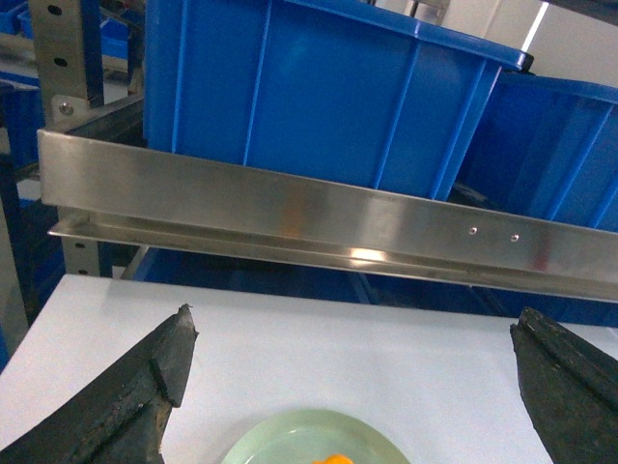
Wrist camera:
How much approach distance remains between the fingertips and the green plate at pixel (x=291, y=440)? Answer: 12.8 cm
how far left-right is the green plate at pixel (x=291, y=440) relative to the hand Answer: 3.1 cm to the left
How far up or down in the gripper frame must the TCP shift to be aligned with the green plate at pixel (x=291, y=440)? Answer: 25.4 cm down
